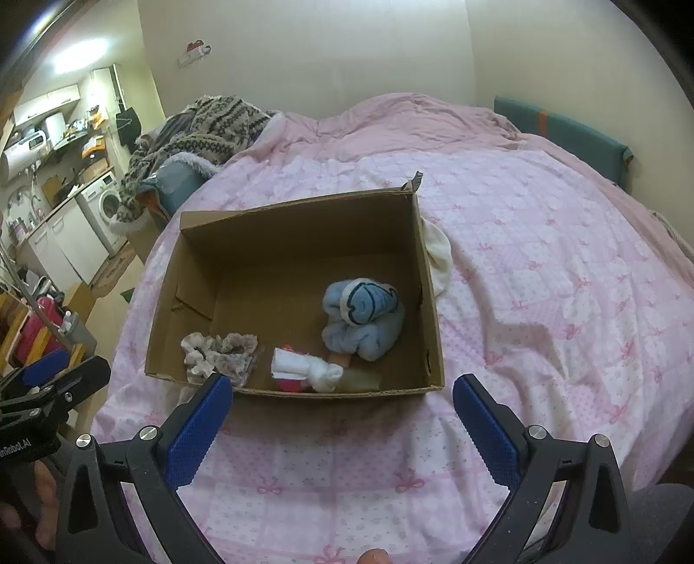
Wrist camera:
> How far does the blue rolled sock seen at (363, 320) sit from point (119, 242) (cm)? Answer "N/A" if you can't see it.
311.1 cm
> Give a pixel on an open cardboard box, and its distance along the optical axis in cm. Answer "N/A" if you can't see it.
(299, 208), 26.4 cm
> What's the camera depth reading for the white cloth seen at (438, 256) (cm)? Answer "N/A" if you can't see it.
35.5 cm
